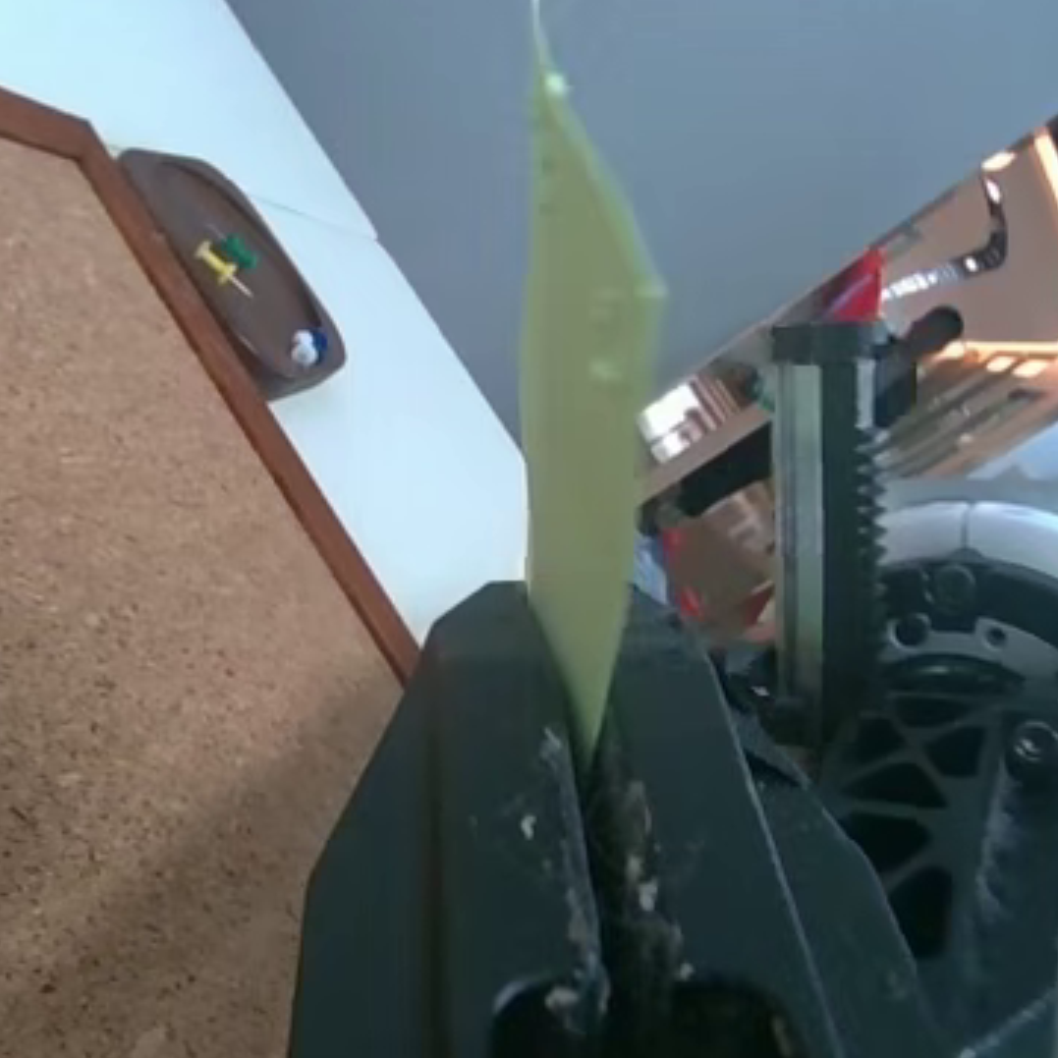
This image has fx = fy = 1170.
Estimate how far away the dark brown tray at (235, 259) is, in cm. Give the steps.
True span ≈ 9.4 cm
Edge pixels: (170, 154), (314, 384)
Apparent span = √((314 - 170)² + (384 - 154)²) = 271 px
Depth = focal length × true span / apparent span = 1170 × 9.4 / 271 = 40.6 cm
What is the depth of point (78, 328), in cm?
27.1
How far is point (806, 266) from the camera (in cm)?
74.3
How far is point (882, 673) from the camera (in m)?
0.140
